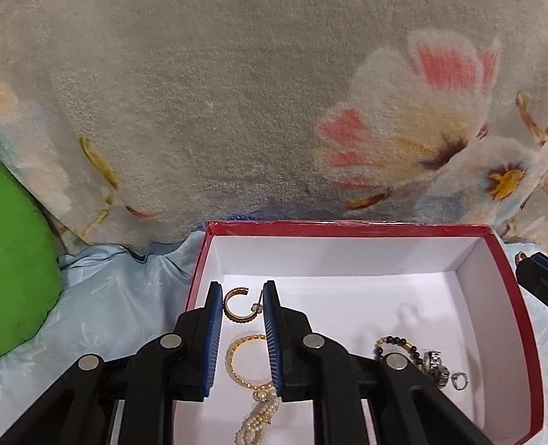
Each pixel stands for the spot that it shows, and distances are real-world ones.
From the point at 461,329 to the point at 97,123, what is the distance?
0.454 m

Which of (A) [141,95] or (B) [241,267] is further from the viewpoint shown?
(B) [241,267]

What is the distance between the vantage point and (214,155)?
0.819ft

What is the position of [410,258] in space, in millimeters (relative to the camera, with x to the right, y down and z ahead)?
(161, 42, 292)

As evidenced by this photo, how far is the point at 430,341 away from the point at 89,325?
0.392 metres

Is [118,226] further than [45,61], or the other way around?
[118,226]

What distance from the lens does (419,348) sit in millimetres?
250

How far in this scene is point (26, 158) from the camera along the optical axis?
210mm

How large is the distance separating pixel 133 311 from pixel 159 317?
0.121 feet

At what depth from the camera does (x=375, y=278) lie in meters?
0.313

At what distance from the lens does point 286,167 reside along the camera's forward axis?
0.265 meters

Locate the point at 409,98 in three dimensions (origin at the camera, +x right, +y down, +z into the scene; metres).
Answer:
(0.117, -0.103, 0.194)

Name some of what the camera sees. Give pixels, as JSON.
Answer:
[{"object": "gold hoop earring", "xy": [235, 305]}]

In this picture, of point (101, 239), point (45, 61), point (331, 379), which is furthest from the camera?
point (101, 239)

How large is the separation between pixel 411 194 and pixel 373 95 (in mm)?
137

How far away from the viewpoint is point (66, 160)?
227 millimetres

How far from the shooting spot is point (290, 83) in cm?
19.4

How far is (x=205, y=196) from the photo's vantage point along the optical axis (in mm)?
290
